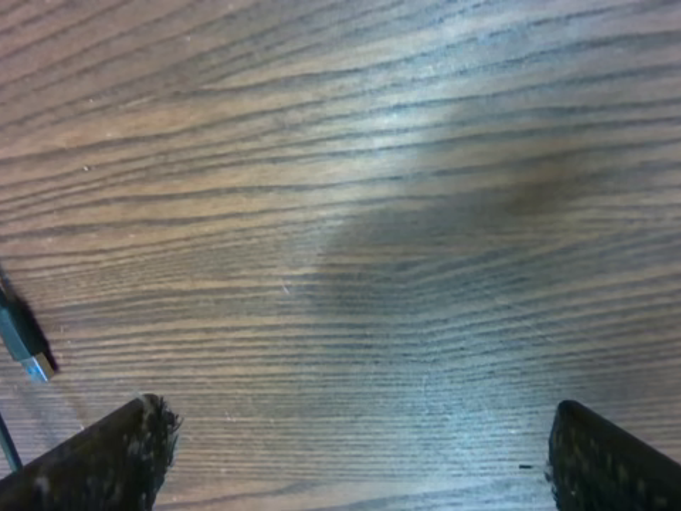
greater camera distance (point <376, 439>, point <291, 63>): Point <376, 439>.
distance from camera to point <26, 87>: 186mm.
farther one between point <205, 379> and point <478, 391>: Point <205, 379>.
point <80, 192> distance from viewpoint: 192mm.
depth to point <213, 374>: 197mm.
